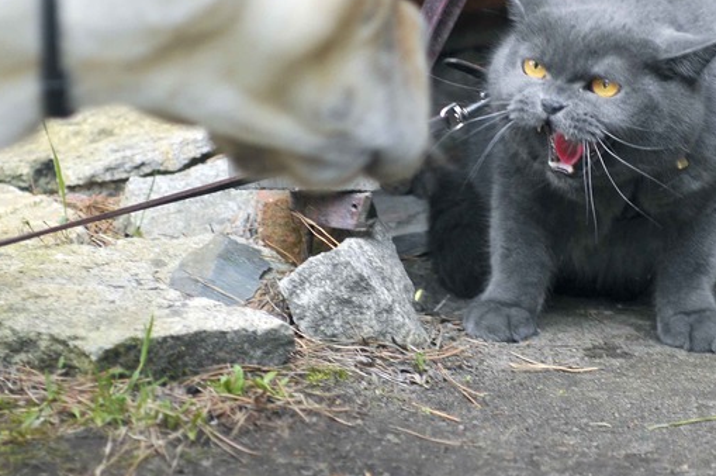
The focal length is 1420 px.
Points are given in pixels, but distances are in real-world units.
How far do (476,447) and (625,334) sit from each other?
935 mm

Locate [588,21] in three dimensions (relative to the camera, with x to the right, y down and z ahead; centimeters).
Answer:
(57, -54, 349)

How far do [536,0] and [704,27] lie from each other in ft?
1.80

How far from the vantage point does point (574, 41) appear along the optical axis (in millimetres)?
3441

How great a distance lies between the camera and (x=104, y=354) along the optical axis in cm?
295

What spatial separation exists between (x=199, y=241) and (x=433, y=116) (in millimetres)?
888

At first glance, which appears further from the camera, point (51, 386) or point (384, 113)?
point (51, 386)

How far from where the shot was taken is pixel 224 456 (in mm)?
2778

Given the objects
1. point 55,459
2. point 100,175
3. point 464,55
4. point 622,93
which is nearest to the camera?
point 55,459

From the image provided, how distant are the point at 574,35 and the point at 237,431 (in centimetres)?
131

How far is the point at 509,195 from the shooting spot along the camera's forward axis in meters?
3.78

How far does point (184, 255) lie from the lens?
3.48 metres

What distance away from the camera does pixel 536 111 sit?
3.41 m

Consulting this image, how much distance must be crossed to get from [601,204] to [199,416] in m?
1.33

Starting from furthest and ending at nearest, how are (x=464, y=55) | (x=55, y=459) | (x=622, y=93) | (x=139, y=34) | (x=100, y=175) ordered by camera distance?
(x=464, y=55)
(x=100, y=175)
(x=622, y=93)
(x=55, y=459)
(x=139, y=34)

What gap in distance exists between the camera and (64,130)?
4412mm

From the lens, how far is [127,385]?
2876mm

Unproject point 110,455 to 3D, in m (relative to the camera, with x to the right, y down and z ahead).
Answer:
(-0.47, 0.41, 2.73)

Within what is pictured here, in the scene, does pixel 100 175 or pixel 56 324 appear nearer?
pixel 56 324

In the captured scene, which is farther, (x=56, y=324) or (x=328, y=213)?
(x=328, y=213)

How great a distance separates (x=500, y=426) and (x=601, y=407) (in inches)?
10.4

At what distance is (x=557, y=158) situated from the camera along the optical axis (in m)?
3.48

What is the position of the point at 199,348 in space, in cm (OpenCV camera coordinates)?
(-33, 23, 302)
